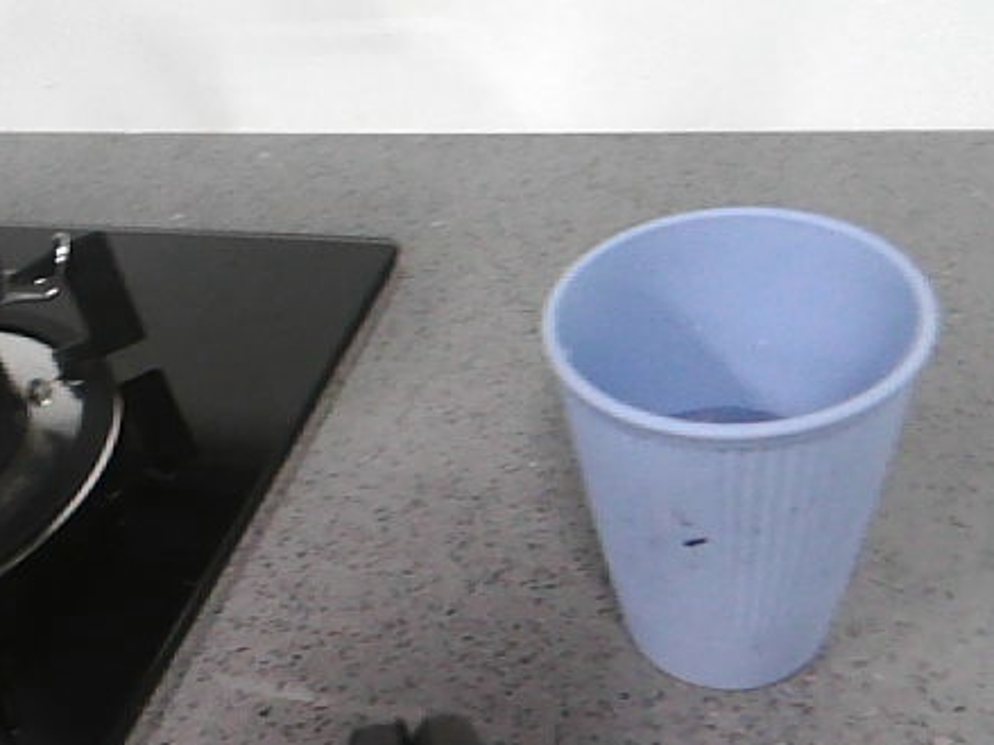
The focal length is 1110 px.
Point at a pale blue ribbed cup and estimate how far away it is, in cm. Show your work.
Position in the image: (739, 354)
Endpoints: (630, 631), (781, 209)
Apparent size = √((781 − 630)² + (631 − 209)²) = 448 px
Real size ≈ 11.7 cm
Depth = focal length × real size ÷ apparent size = 1110 × 11.7 ÷ 448 = 29.0 cm
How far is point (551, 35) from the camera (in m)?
0.505
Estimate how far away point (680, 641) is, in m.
0.291
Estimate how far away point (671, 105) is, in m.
0.512
